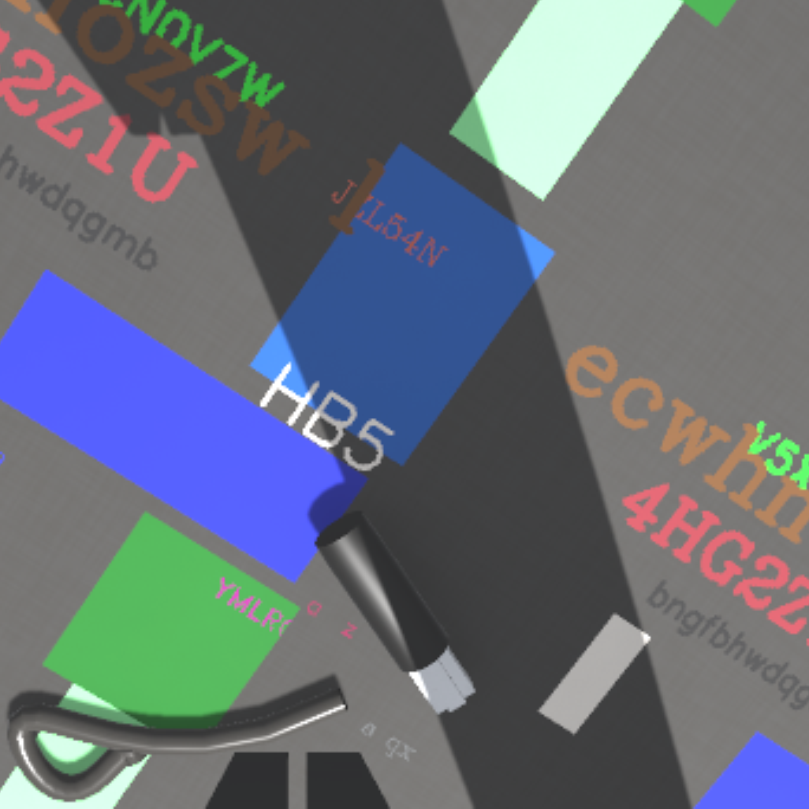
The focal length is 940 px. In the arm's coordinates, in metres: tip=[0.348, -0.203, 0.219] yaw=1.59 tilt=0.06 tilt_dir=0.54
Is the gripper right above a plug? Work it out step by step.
Plug: at (393, 609)
Spot straight below the gripper: (281, 468)
Gap right in the picture ≈ 0.027 m
Gap up in the picture ≈ -0.034 m
Picture right, in the arm's axes = (cos(yaw), sin(yaw)) = (cos(1.59), sin(1.59)) = (-0.019, 1.000)
Picture up, in the arm's axes = (-sin(yaw), cos(yaw)) = (-1.000, -0.019)
Move = gap right · picture right + gap up · picture up = 0.027 · (-0.019, 1.000) + (-0.034) · (-1.000, -0.019) = (0.033, 0.028) m
New position = tip + move = (0.348, -0.203) + (0.033, 0.028) = (0.381, -0.175) m
Length of the move = √(0.033² + 0.028²) = 0.043 m
Lined up (within 0.02 m)? 0.043 ≥ 0.02, so no
